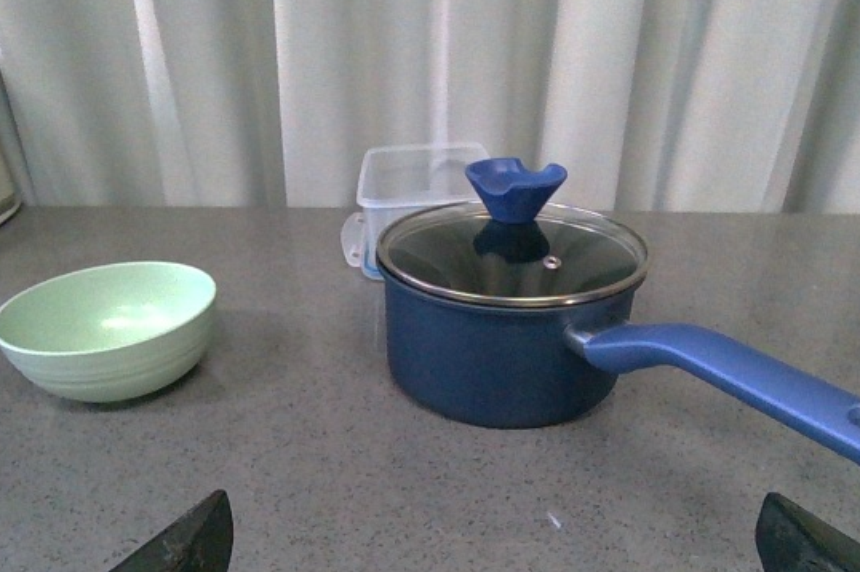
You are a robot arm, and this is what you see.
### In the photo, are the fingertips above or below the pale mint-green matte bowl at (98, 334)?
below

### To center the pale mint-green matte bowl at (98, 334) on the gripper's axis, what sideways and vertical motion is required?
25.2 cm to the left, 14.2 cm down

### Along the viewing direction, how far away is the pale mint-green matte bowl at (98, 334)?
46.1 cm

